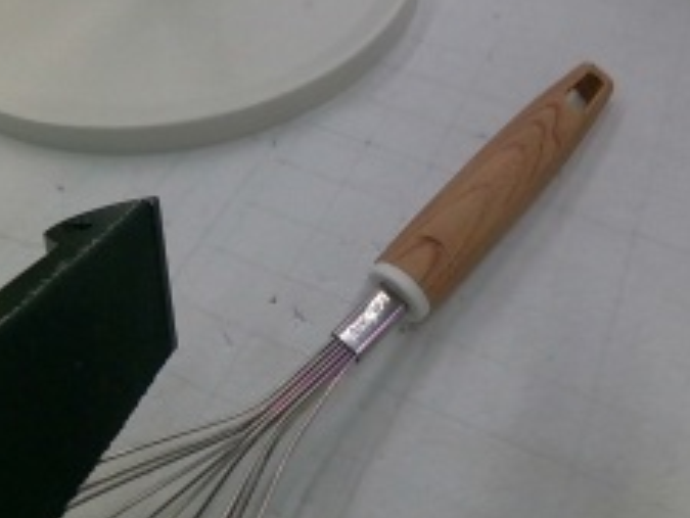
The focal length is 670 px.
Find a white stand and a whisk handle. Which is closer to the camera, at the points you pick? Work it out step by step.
White stand: at (108, 50), depth ~ 24.7 cm
Whisk handle: at (433, 252), depth ~ 18.6 cm
Depths: 18.6 < 24.7
Closer to the camera: whisk handle
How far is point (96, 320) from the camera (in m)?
0.07
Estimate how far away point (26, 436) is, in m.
0.06
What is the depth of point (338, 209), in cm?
21.9
